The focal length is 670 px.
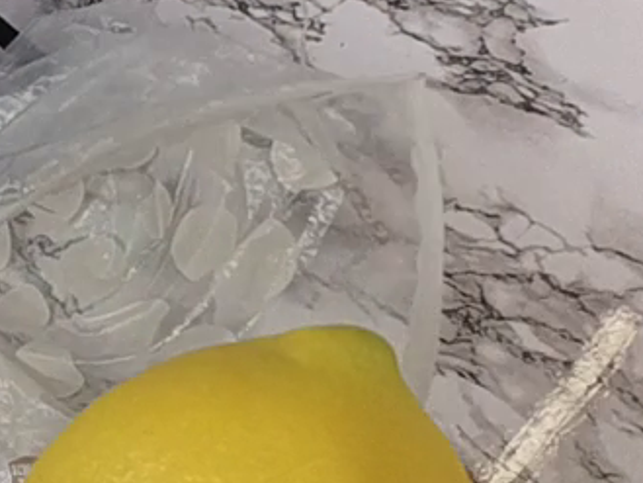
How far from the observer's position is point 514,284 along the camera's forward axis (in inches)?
9.02

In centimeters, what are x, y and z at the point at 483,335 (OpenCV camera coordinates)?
(5.5, 3.2, 22.4)

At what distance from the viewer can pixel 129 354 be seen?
0.24m

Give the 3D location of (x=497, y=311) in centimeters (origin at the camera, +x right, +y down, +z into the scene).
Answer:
(6.1, 2.4, 22.7)

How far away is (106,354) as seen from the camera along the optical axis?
0.775 ft

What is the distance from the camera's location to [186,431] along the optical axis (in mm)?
76

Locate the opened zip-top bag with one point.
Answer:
[118,243]

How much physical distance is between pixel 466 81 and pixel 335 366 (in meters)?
0.20

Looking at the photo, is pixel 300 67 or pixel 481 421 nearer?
pixel 481 421

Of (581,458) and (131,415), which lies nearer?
(131,415)

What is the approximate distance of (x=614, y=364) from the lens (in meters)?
0.21

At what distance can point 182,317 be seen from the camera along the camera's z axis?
0.798ft

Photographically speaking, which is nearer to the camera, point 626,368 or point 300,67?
point 626,368

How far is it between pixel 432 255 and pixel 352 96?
7.9cm

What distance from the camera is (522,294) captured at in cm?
22.7

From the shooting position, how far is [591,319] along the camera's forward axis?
21.8cm

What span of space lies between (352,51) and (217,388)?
22.8cm
